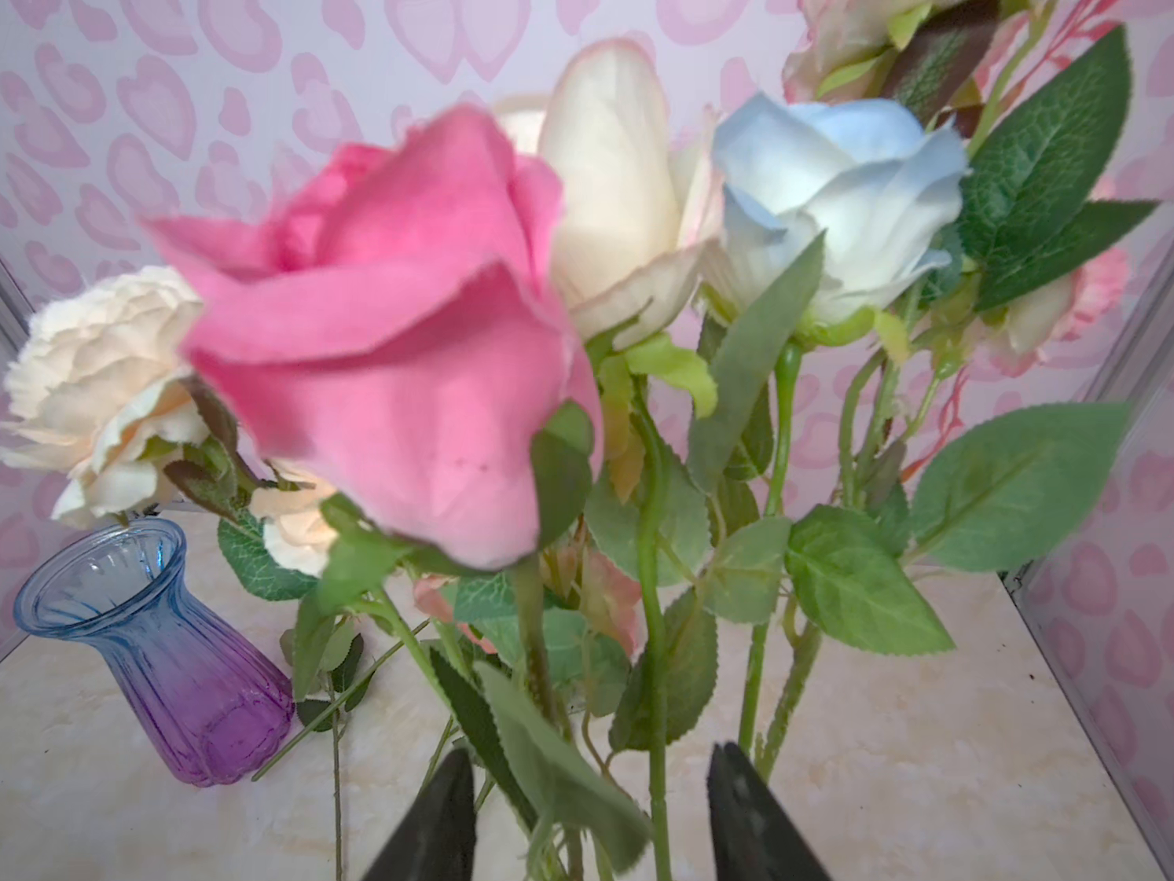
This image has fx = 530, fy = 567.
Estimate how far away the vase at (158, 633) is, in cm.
41.5
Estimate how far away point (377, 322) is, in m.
0.055
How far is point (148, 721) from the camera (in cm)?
41.6
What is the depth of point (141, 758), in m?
0.496
